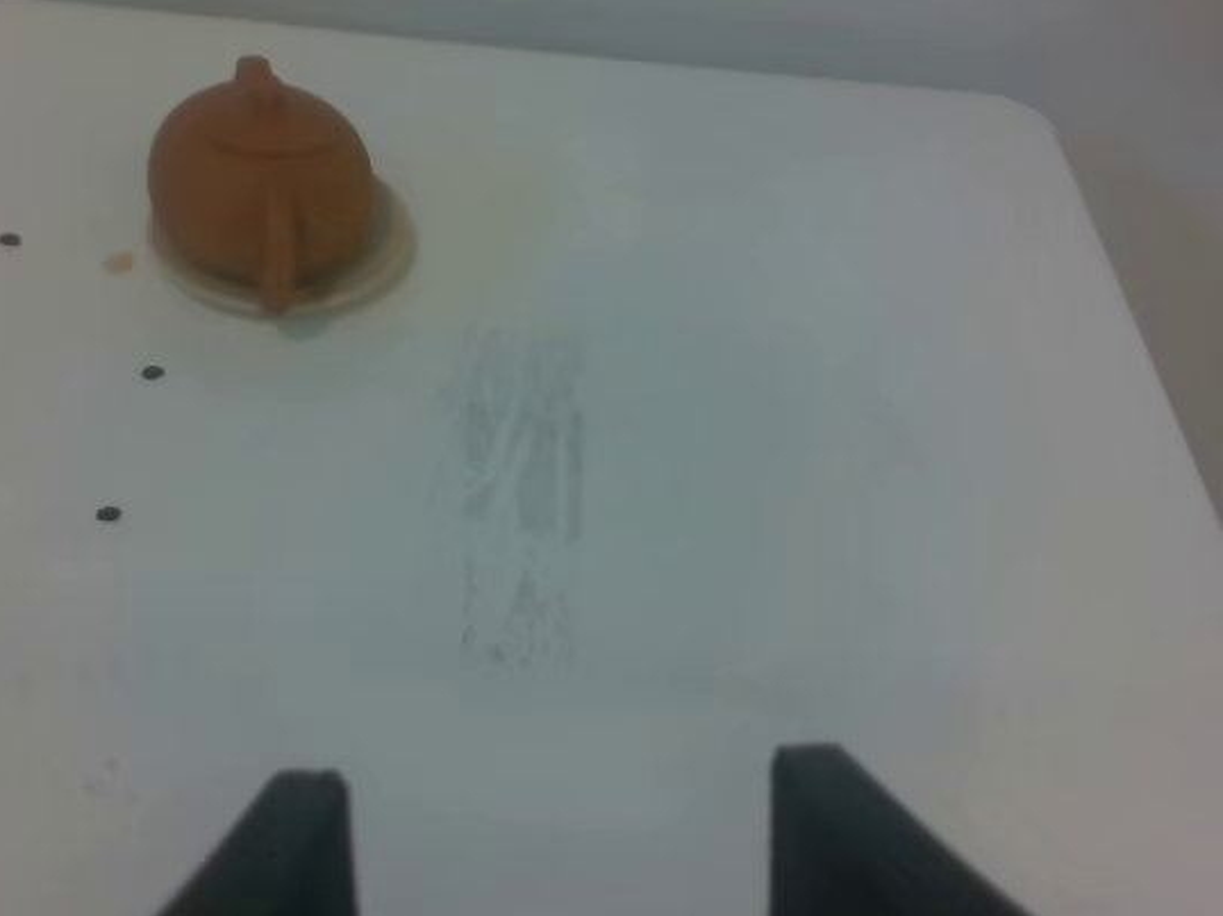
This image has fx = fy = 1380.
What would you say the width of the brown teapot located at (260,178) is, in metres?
~0.089 metres.
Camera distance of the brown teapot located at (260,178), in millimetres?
~527 millimetres.
